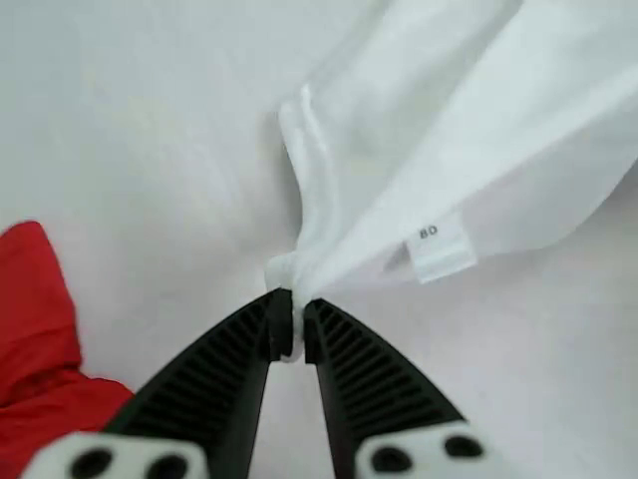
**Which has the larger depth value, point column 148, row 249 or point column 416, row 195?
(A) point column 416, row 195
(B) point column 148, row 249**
B

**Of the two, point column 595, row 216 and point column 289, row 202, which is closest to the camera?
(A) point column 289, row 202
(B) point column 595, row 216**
B

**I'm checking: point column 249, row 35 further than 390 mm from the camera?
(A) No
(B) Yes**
A

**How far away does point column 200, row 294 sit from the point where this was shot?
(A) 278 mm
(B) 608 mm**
A

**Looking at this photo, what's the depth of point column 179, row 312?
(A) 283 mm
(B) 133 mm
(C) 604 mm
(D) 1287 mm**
A

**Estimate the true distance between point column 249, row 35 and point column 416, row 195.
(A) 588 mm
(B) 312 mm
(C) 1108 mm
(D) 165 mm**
D

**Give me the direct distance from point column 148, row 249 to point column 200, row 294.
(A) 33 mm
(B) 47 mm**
B

